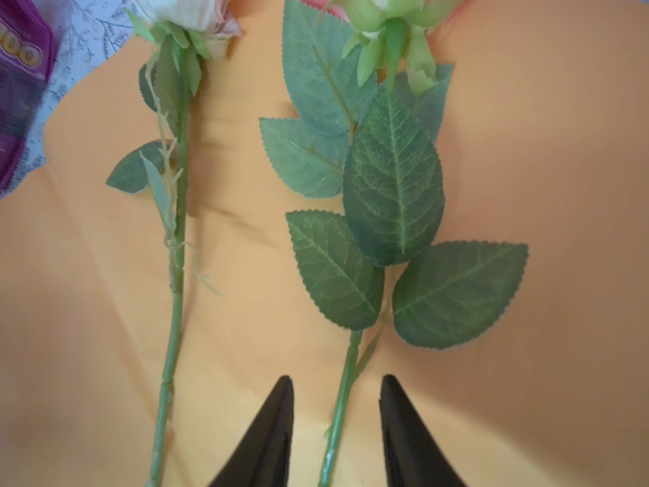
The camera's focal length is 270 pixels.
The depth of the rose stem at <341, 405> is 0.123 meters.
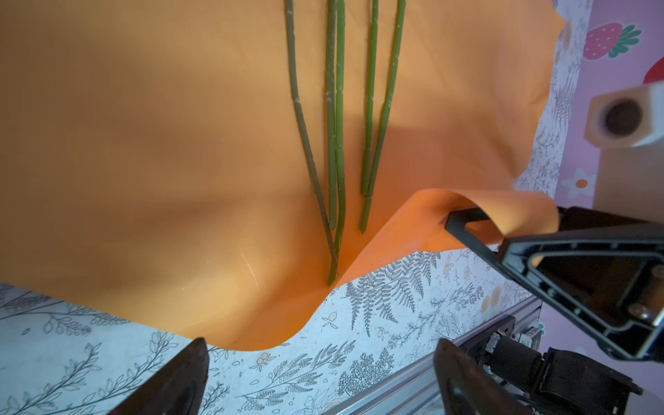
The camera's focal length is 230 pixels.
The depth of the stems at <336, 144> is 0.175 meters.
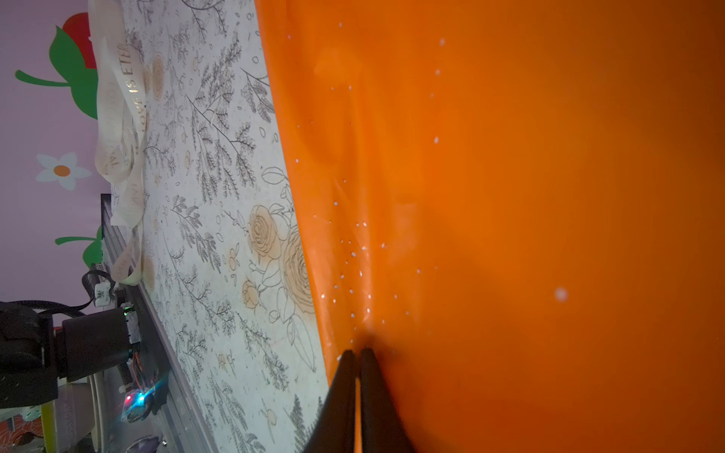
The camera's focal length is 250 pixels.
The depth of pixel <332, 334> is 0.103 meters.
